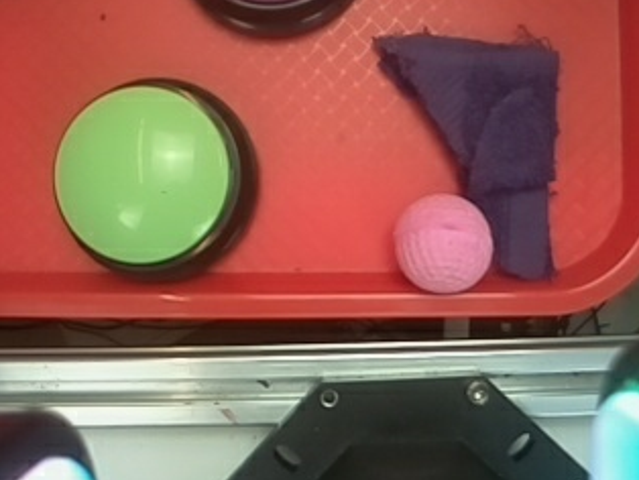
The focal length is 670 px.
Q: Sweeping your eyes across from the right edge, would the pink ball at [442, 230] be seen after or before the midpoint?
A: Before
Q: Which way should the pink ball be pushed to move it toward the nearest side edge of the photo, left or right?
A: Right
